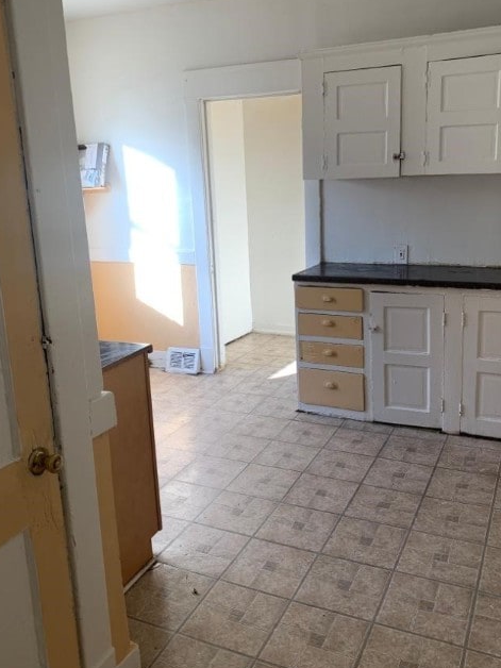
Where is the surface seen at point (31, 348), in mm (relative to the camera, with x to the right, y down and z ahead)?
(-489, 32, 1365)

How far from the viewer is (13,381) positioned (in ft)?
4.36

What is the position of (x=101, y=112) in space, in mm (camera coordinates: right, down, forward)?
(-1144, -1704, 4621)

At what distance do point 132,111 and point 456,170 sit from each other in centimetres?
247

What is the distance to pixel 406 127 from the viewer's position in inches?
131

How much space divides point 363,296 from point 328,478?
104 centimetres

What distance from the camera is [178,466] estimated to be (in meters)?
3.21

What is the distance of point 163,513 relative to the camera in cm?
278

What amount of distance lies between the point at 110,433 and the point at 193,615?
0.69 meters

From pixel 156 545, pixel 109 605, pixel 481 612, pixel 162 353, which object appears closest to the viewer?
pixel 109 605

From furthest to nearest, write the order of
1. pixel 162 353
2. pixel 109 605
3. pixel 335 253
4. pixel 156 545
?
pixel 162 353 → pixel 335 253 → pixel 156 545 → pixel 109 605

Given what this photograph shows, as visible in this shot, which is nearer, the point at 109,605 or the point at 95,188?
the point at 109,605

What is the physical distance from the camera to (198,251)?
14.8 feet

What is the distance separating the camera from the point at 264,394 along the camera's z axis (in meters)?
4.19

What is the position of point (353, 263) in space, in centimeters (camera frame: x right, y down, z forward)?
(68, -46, 399)

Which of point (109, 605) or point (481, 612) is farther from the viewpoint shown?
point (481, 612)

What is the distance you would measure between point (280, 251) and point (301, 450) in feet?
8.20

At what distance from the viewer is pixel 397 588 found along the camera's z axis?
223cm

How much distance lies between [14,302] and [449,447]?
261 centimetres

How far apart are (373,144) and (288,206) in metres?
1.89

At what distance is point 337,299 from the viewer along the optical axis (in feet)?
11.5

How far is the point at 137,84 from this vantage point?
4.42 metres

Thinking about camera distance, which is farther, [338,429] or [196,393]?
[196,393]
